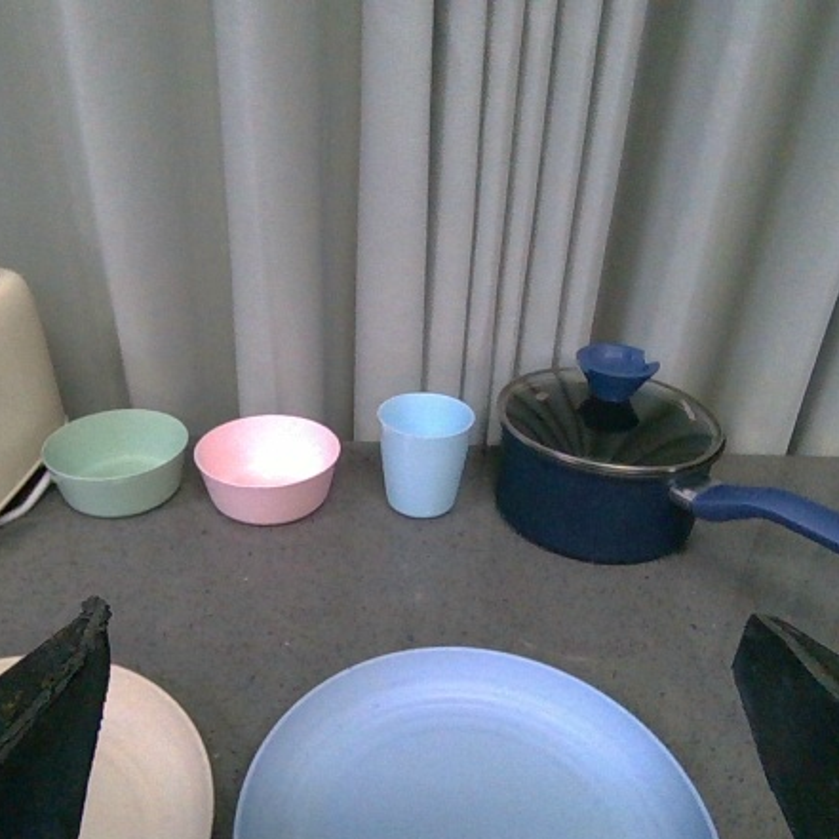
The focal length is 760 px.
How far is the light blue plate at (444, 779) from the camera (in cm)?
37.7
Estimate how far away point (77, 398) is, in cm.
75.0
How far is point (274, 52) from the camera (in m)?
0.548
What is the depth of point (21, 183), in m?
0.641
